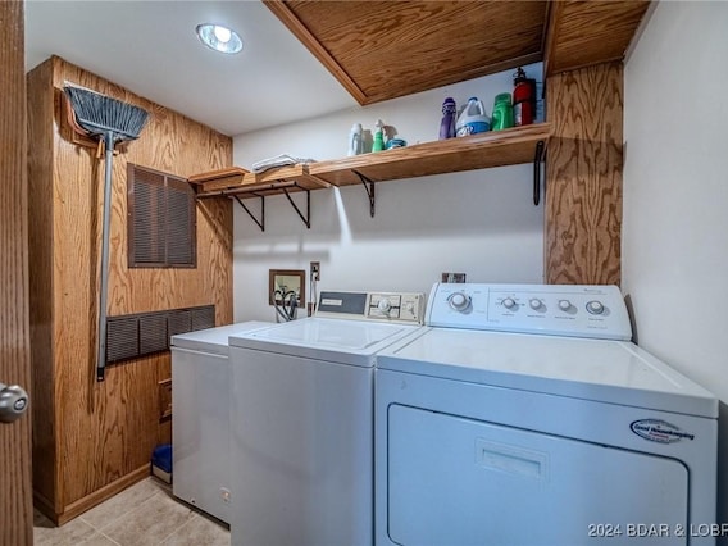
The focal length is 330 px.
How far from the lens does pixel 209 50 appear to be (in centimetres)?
152

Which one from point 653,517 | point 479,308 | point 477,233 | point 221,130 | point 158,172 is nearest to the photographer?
point 653,517

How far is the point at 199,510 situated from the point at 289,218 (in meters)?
1.74

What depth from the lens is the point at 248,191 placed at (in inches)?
85.6

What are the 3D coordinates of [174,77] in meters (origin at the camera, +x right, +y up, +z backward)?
(-1.00, 1.03, -1.72)

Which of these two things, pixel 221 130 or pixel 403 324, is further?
pixel 221 130

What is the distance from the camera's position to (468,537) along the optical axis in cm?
87

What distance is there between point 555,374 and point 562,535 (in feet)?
1.19

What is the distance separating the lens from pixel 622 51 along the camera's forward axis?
125 centimetres

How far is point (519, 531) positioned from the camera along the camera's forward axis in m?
0.81

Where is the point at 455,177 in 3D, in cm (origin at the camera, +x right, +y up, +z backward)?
(49, 51, -175)

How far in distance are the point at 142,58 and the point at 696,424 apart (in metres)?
2.37

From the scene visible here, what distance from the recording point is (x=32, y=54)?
5.00ft

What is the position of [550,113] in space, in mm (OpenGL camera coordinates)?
(783, 670, -1385)

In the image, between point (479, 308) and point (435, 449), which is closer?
point (435, 449)

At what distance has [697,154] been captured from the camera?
2.61ft

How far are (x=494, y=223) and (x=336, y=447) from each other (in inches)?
49.5

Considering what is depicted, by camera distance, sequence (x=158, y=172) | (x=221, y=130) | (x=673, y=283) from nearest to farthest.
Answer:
(x=673, y=283) → (x=158, y=172) → (x=221, y=130)

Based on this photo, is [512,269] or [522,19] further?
[512,269]

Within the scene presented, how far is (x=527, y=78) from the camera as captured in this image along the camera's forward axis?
59.3 inches

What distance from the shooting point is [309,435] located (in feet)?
3.59

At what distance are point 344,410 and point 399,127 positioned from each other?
1.53 metres

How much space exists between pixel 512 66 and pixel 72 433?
281 centimetres
